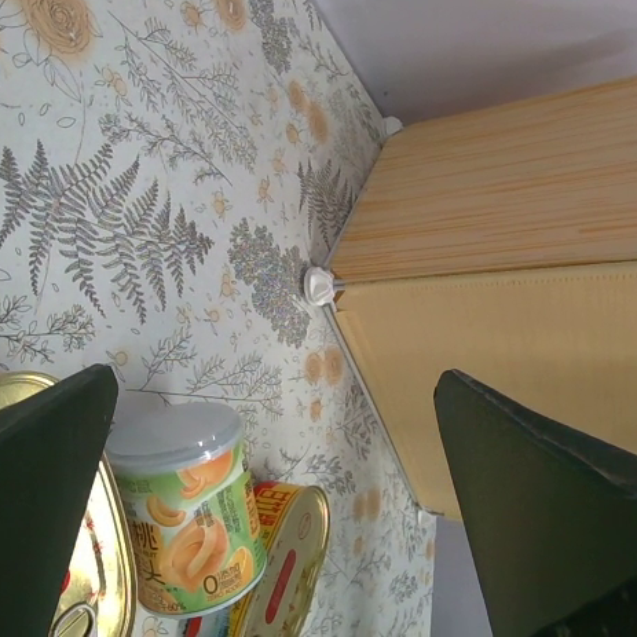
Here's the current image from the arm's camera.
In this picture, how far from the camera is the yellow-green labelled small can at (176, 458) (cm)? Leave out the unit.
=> 25.1
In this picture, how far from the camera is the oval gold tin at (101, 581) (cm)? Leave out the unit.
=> 23.9
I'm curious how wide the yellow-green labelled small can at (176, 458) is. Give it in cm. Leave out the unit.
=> 6.3
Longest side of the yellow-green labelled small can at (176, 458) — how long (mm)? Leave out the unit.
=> 104
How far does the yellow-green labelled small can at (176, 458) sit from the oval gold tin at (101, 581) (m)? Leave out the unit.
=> 0.063
